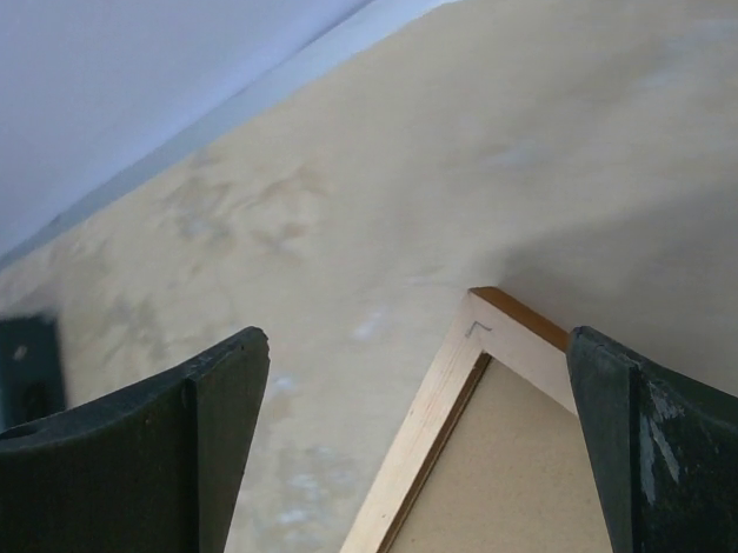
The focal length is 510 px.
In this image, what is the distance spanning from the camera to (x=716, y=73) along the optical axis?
0.443 feet

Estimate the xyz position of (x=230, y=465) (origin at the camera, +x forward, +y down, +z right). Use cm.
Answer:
(12.3, 4.5, -3.2)

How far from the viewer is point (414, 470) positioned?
0.656 ft

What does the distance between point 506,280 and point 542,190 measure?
0.112ft

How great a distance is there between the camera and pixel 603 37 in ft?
0.510

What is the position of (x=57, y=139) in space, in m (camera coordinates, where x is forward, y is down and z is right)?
(0.336, -0.084, -0.191)

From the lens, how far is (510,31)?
0.177m

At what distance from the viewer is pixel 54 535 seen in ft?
0.224

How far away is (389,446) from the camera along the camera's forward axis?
8.63 inches

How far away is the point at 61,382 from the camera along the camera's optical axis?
17.71 inches

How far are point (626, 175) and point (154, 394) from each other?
141mm

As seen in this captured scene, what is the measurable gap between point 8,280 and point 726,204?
0.614 metres

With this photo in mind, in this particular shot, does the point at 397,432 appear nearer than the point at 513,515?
No

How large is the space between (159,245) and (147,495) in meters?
0.279

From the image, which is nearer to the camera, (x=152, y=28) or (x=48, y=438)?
(x=48, y=438)

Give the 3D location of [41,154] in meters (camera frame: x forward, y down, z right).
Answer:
(0.354, -0.079, -0.211)

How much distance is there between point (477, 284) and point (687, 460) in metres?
0.115

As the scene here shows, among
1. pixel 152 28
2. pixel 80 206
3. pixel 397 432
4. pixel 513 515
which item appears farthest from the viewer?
pixel 80 206

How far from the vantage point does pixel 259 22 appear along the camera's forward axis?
237 millimetres

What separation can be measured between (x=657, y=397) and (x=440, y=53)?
0.156 meters

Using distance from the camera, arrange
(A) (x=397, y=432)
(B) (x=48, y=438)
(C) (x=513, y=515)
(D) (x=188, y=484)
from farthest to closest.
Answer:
(A) (x=397, y=432)
(C) (x=513, y=515)
(D) (x=188, y=484)
(B) (x=48, y=438)

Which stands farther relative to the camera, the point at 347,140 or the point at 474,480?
the point at 347,140

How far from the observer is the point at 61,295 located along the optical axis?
0.453m
